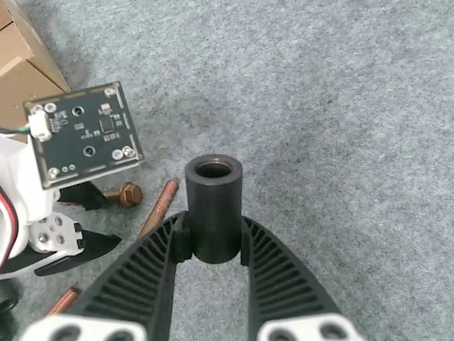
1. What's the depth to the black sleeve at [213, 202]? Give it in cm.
~11.0 cm
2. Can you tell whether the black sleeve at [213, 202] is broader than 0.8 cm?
Yes
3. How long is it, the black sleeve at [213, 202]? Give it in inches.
~1.7 in
